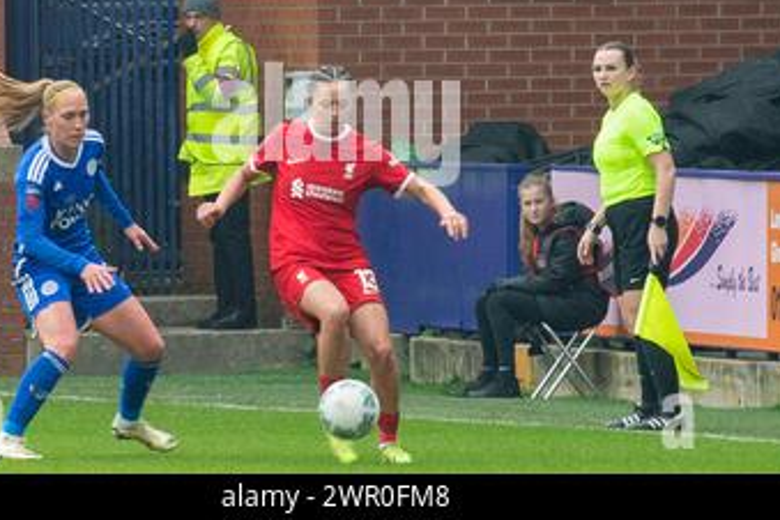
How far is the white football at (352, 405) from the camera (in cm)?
1518.8
